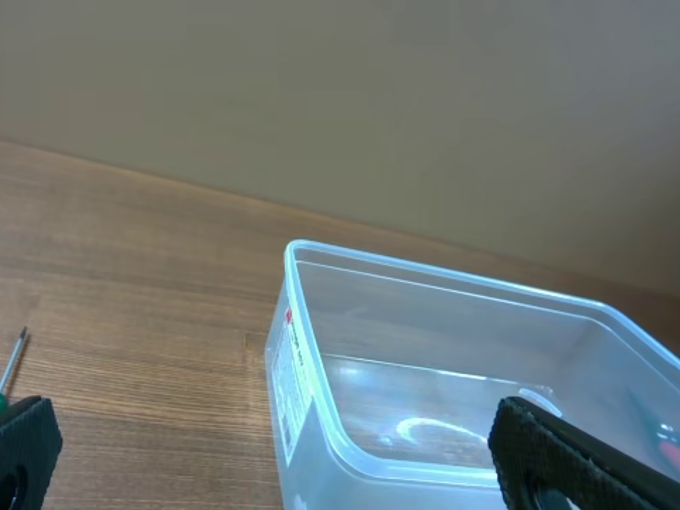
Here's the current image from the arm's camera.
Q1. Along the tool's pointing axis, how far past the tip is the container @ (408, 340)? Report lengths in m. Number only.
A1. 0.249

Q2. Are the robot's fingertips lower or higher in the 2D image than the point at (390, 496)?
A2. higher

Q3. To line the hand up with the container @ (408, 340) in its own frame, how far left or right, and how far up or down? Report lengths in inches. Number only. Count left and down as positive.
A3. (-4.3, 6.5)

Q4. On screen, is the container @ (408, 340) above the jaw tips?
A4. yes

